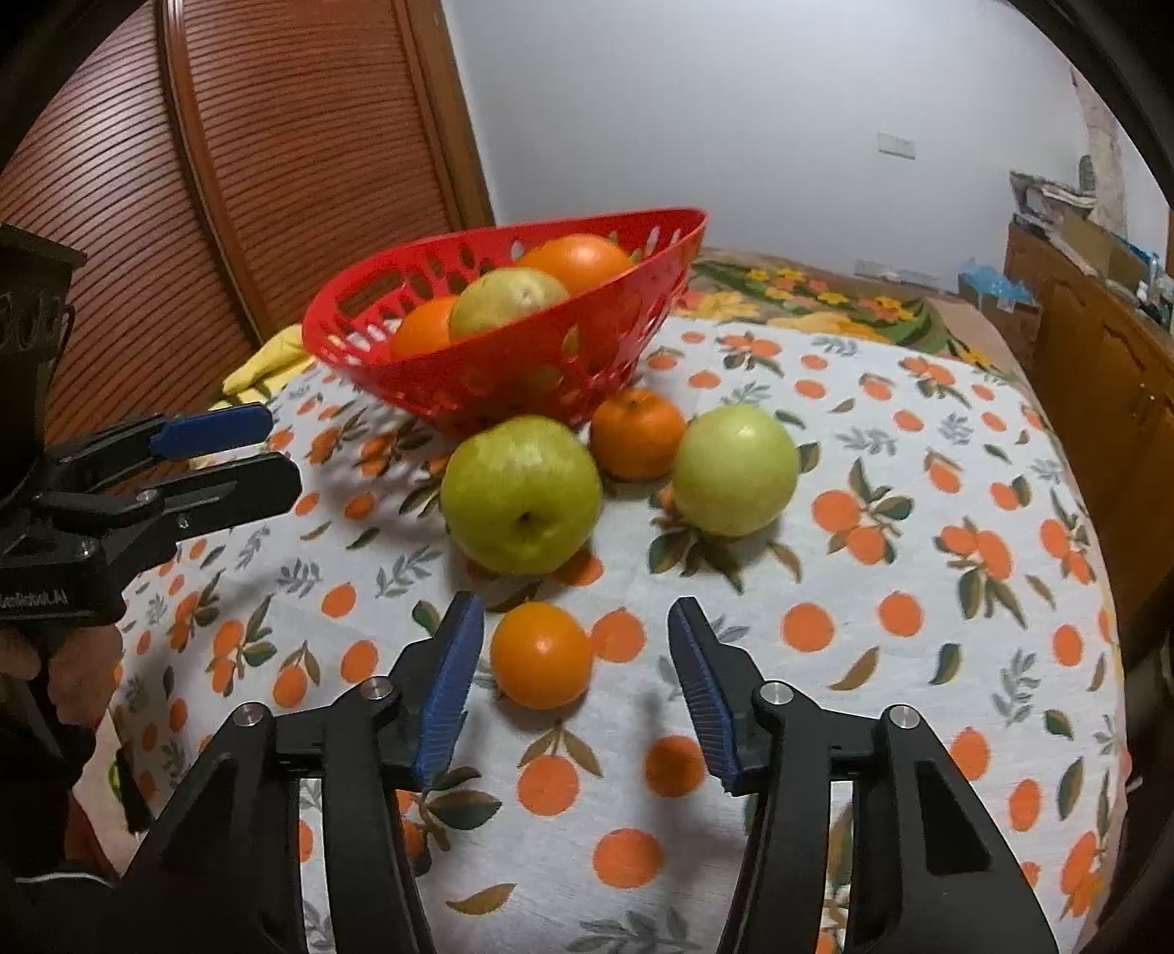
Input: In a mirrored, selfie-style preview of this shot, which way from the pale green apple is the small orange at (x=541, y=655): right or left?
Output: right
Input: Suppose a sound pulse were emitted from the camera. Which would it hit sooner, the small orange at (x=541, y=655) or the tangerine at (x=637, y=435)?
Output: the small orange
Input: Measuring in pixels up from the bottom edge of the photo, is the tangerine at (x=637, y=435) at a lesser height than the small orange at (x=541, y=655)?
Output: no
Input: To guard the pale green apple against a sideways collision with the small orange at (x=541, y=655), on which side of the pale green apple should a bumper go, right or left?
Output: left
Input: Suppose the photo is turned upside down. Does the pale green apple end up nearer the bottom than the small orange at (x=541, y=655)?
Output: yes
